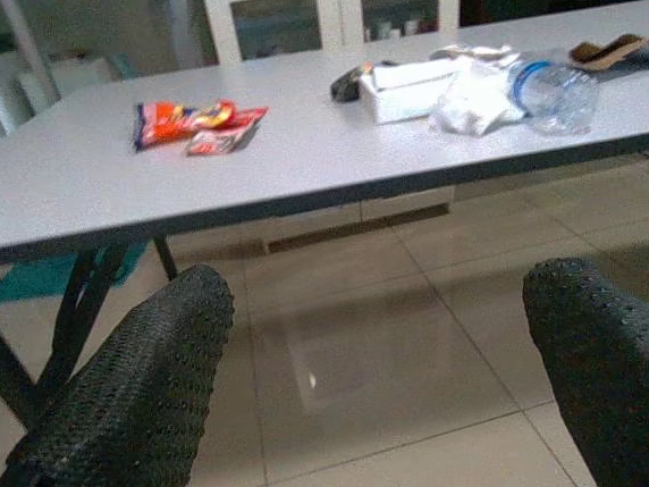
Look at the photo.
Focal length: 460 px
> Camera-to-surface at (57, 437) range in cm? Just the number.
5.6
> Camera-to-surface at (579, 293) range in cm? Just the number.
7.9
> Camera-to-surface at (363, 128) range in cm? Just the number.
49.7
> Camera-to-surface at (387, 472) range in cm? Just the number.
89.9
